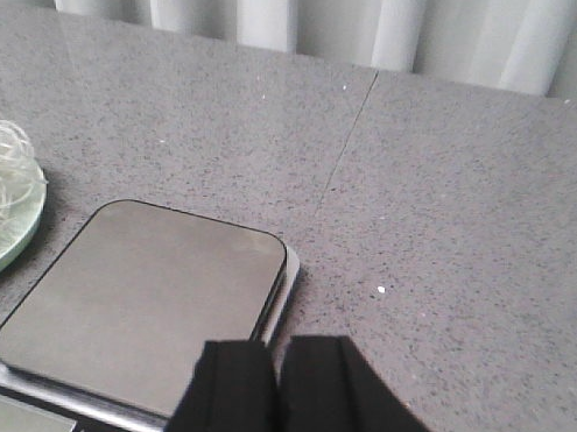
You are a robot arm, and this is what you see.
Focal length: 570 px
Looking at this photo, what's the depth of the spot at pixel <360, 76> in m? Use a full sentence.

The camera depth at the spot at pixel <360, 76> is 0.609 metres.

Give the depth of the spot at pixel <136, 151> relative to the camera. Answer in m. Use a full sentence.

The distance between the lens and the spot at pixel <136, 151> is 0.496 metres.

Depth estimate for the spot at pixel <259, 113>, please. Answer in m. Use a full sentence.

The spot at pixel <259, 113> appears at a camera distance of 0.549 metres.

Work out how far the spot at pixel <463, 288> is from the spot at pixel <48, 57>. Answer in m. Use a full sentence.

The distance of the spot at pixel <463, 288> from the spot at pixel <48, 57> is about 0.484 metres.

Which lies at the greater depth: the spot at pixel <469, 168> or the spot at pixel <48, 57>? Use a full sentence.

For the spot at pixel <469, 168> versus the spot at pixel <48, 57>, the deeper object is the spot at pixel <48, 57>.

distance from camera to the spot at pixel <463, 288> in m? Use a full sentence.

The spot at pixel <463, 288> sits 0.398 metres from the camera.

